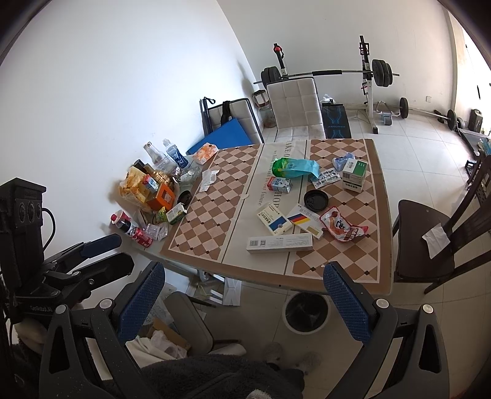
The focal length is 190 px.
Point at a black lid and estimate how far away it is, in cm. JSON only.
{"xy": [316, 199], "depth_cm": 58.5}
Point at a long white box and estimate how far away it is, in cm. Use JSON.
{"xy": [280, 242], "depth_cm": 52.3}
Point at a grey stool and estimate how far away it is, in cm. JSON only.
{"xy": [187, 322], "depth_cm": 76.3}
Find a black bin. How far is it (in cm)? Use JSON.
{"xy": [307, 311], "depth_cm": 91.3}
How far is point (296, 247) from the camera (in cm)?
50.0
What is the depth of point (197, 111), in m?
1.264
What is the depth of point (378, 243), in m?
0.423
